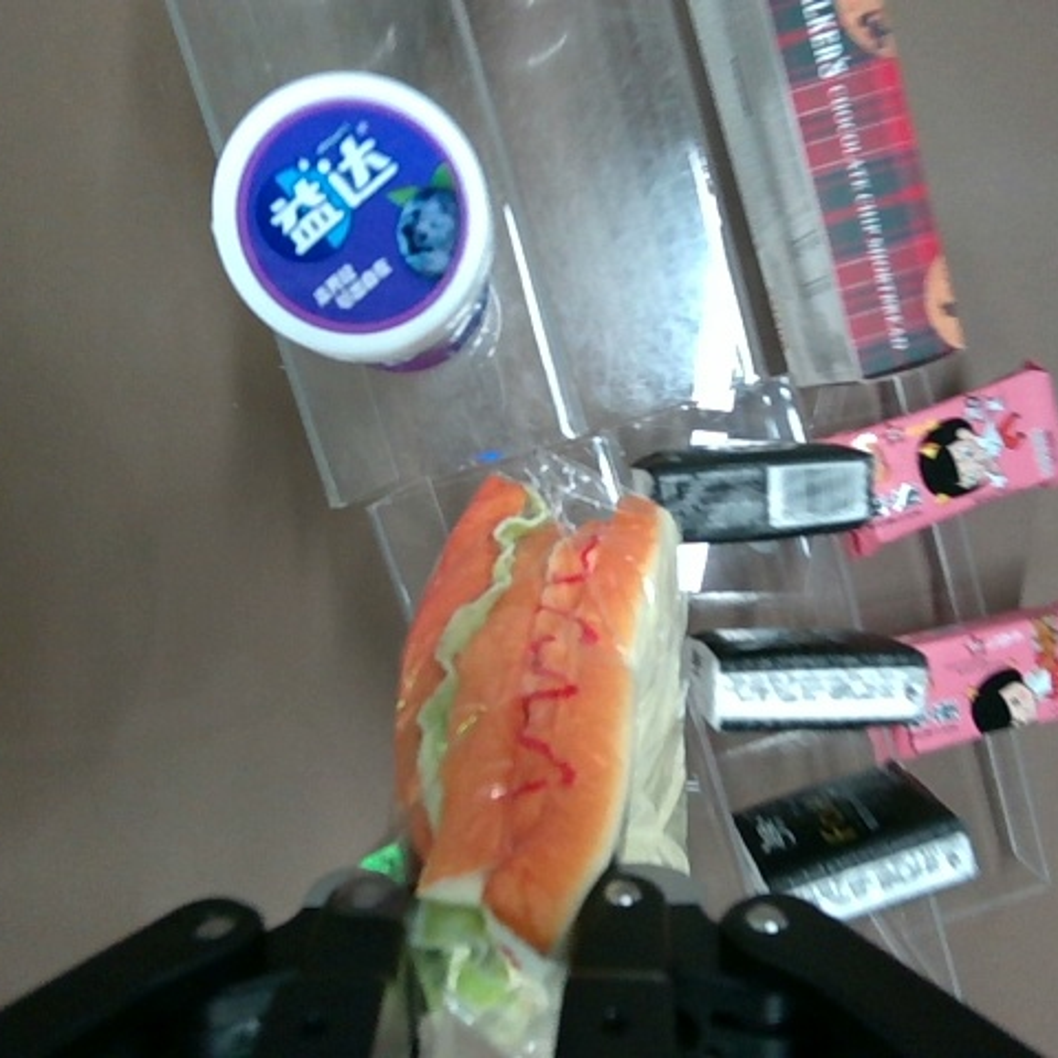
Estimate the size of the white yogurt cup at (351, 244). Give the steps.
Physical size ≈ 5.5 cm
Edge pixels: (351, 73), (351, 360)
Size in the image = 360 − 73 = 287 px
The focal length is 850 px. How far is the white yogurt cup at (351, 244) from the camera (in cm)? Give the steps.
Distance = focal length × physical size ÷ size in the image = 850 × 5.5 ÷ 287 = 16.3 cm
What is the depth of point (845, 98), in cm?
29.3
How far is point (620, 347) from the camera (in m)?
0.395
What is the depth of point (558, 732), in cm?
12.5
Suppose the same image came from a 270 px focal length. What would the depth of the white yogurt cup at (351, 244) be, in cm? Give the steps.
Distance = focal length × physical size ÷ size in the image = 270 × 5.5 ÷ 287 = 5.2 cm
